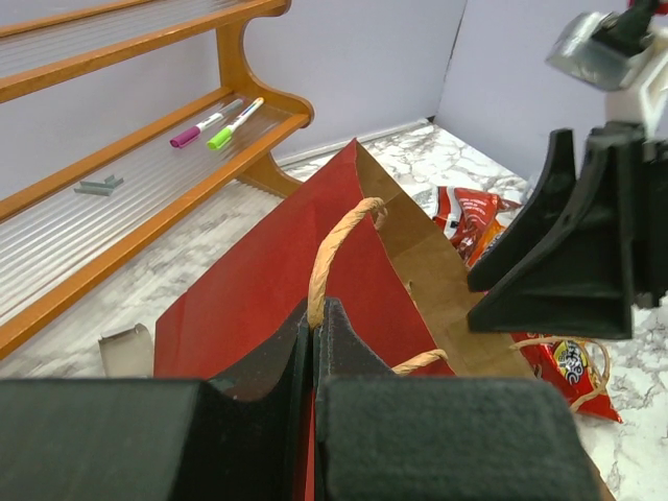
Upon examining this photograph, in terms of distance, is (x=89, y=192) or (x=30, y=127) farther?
(x=30, y=127)

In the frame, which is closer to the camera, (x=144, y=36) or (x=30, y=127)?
(x=144, y=36)

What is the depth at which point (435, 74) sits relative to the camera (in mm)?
882

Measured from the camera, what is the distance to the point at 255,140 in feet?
1.644

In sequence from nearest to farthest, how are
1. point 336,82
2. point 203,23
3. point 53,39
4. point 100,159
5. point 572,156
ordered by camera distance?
point 572,156 < point 53,39 < point 203,23 < point 100,159 < point 336,82

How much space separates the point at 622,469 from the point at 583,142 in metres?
0.543

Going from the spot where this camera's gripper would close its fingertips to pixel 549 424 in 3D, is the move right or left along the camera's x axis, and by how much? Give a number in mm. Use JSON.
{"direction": "right", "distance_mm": 23}

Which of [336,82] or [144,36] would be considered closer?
[144,36]

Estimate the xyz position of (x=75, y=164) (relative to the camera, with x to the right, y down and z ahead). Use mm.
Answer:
(-272, -95, 420)

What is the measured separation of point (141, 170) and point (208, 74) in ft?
0.712

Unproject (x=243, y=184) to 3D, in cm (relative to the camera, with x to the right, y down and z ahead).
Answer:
(-15.7, -12.0, 68.5)

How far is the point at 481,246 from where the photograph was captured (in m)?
0.524

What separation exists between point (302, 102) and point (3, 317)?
40.4 cm

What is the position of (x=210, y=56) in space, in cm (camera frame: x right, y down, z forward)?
(-17.6, -27.4, 56.0)

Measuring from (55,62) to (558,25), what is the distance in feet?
2.460

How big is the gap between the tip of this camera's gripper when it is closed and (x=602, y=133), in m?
0.165

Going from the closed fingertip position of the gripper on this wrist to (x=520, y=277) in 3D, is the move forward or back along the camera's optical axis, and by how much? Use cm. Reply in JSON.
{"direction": "forward", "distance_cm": 7.2}

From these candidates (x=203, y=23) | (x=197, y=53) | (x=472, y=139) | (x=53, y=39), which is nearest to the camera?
(x=53, y=39)

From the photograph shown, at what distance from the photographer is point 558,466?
0.029 metres

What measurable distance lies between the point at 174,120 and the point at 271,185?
0.194m

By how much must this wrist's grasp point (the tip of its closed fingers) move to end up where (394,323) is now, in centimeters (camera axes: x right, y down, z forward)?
(3.1, 0.9, 2.2)

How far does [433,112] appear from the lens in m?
0.957

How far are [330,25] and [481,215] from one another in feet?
1.336

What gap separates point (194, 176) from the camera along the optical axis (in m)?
0.438

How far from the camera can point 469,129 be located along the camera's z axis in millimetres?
911

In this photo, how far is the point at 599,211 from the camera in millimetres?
192

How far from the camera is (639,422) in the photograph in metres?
0.456
